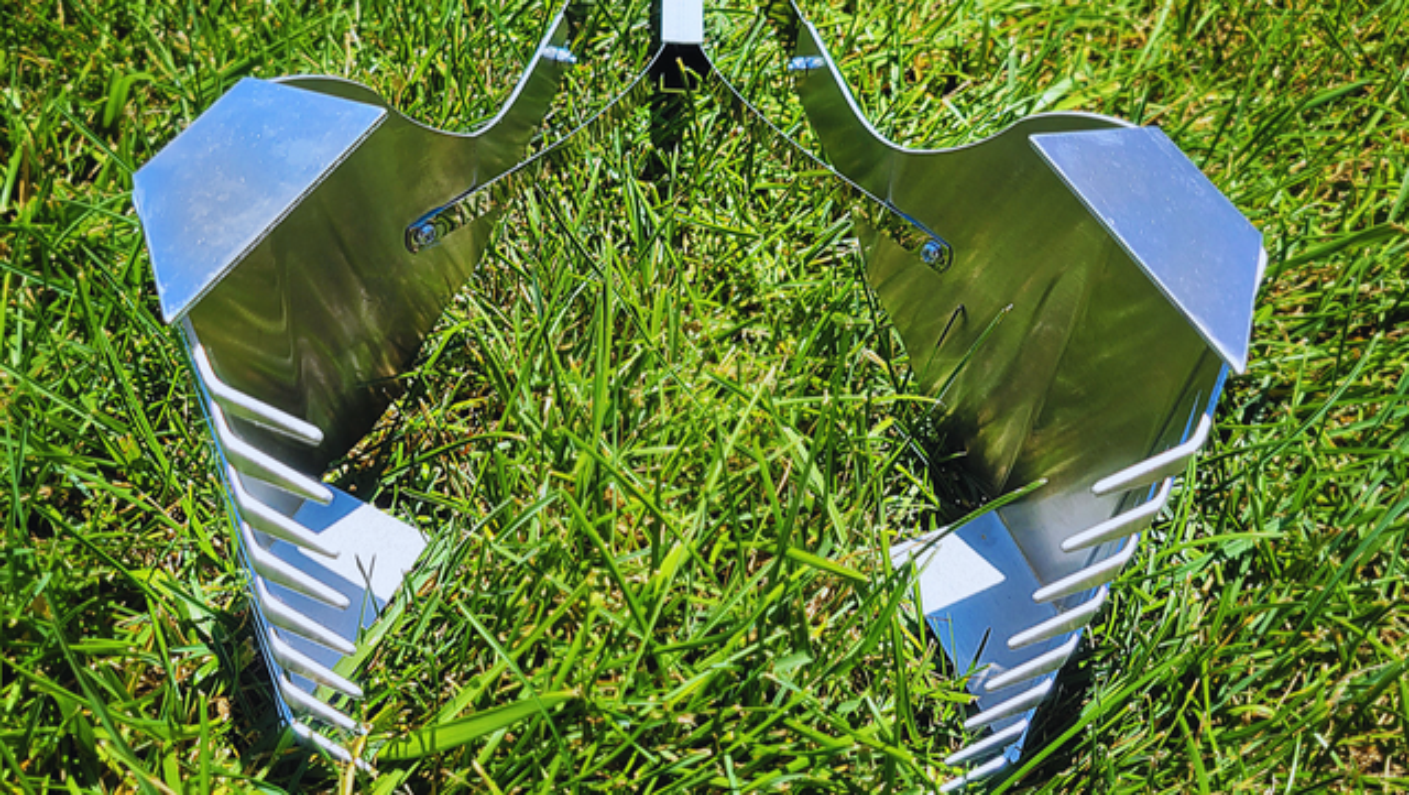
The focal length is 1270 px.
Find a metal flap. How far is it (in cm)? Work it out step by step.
Pixel: (238, 179)
Edge pixels: (153, 260), (335, 97)
Span in pixels = √((335 - 153)² + (260 - 97)²) = 244 px
Actual span ≈ 7.0 cm
Depth = focal length · actual span / span in pixels = 1270 · 7.0 / 244 = 36.4 cm
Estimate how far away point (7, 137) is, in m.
0.533
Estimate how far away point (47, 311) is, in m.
0.482
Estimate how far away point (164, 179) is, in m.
0.361
